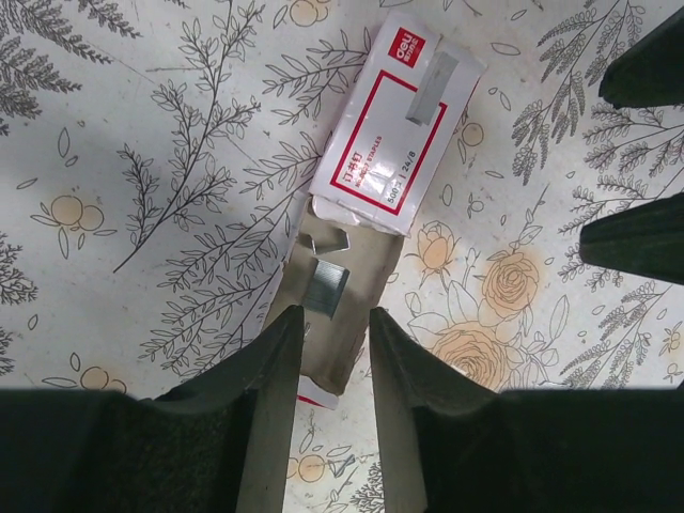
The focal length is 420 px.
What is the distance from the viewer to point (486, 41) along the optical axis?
0.519 feet

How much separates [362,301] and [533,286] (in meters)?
0.078

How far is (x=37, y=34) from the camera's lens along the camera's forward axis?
129 millimetres

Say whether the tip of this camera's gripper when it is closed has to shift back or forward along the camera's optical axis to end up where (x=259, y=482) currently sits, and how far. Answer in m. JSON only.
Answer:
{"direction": "back", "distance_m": 0.077}

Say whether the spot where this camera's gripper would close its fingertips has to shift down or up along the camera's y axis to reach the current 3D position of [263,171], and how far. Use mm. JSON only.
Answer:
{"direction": "up", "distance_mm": 51}

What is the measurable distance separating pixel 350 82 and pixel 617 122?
0.118 meters

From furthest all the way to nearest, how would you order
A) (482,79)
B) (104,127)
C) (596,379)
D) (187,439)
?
(596,379) → (482,79) → (104,127) → (187,439)

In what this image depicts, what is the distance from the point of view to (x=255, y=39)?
0.465 feet

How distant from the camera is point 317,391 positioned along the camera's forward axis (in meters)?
0.162

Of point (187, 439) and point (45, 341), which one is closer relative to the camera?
point (187, 439)

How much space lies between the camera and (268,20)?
0.142m

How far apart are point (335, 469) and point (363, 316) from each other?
0.225 ft

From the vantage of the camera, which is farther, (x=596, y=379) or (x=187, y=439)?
(x=596, y=379)

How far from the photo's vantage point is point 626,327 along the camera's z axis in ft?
0.638

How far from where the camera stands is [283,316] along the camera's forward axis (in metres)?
0.130

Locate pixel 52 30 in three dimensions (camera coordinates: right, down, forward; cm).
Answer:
(-9.2, -7.3, 12.9)

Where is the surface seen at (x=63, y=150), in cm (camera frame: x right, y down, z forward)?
(-9.2, -3.7, 13.5)

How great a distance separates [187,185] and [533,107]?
138 millimetres

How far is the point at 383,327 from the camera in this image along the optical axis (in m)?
0.118

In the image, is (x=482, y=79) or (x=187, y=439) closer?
(x=187, y=439)

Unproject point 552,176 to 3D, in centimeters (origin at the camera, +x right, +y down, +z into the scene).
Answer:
(8.7, -3.6, 17.3)

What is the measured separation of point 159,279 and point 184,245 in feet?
0.050

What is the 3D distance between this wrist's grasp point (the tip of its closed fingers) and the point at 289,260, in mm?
26

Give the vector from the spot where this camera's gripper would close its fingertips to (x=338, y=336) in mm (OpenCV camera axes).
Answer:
(1, 11, 14)

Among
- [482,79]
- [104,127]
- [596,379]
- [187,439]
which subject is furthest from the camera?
[596,379]

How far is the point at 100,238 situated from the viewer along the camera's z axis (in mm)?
142
